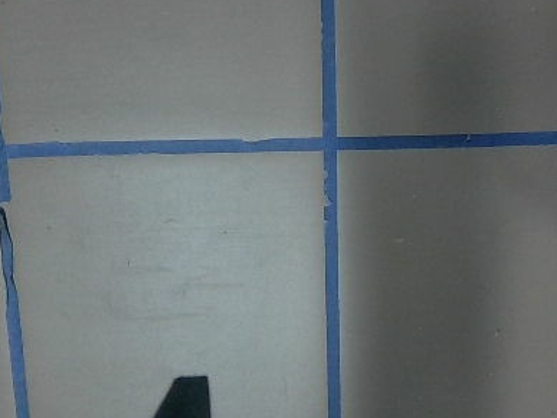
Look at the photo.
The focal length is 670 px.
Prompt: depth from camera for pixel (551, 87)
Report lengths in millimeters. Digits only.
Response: 471

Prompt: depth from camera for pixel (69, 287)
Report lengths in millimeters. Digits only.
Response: 530

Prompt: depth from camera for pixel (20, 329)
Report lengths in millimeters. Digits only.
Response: 539

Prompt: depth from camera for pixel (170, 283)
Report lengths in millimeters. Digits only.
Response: 522

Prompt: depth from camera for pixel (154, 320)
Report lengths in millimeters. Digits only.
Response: 529

